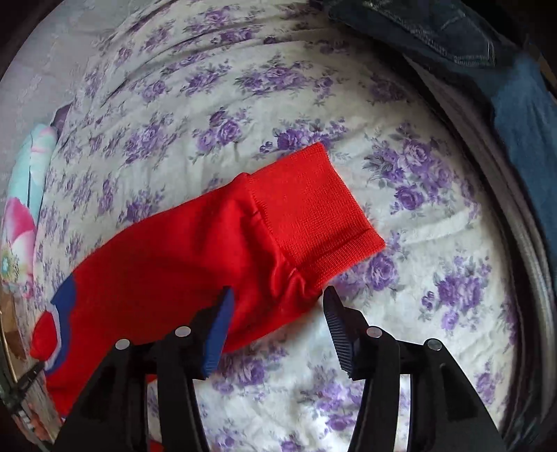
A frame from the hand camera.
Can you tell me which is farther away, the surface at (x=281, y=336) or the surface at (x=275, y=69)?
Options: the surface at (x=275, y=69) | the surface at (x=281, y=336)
the surface at (x=275, y=69)

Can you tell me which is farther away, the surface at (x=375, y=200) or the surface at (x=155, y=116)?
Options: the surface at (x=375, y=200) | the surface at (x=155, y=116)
the surface at (x=155, y=116)

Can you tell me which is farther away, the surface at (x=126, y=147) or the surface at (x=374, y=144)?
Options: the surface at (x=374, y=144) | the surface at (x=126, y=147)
the surface at (x=126, y=147)

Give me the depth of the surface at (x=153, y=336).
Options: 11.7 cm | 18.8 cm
11.7 cm

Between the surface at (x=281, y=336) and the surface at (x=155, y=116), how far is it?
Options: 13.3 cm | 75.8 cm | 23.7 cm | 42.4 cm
23.7 cm

